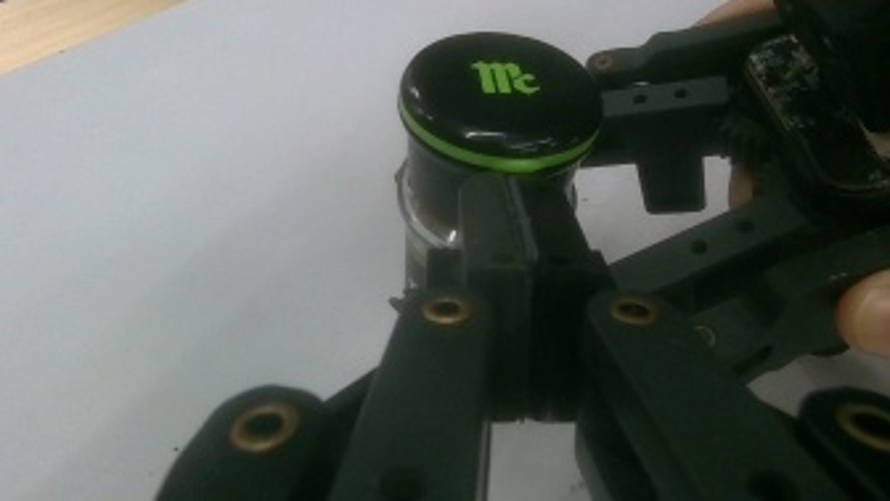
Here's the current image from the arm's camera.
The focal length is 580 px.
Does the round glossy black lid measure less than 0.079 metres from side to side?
Yes.
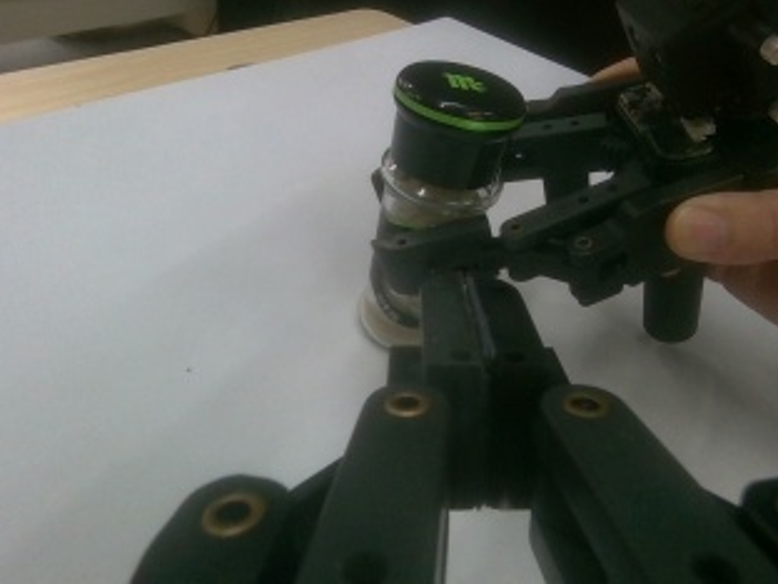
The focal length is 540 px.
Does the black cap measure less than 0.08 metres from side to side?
Yes.
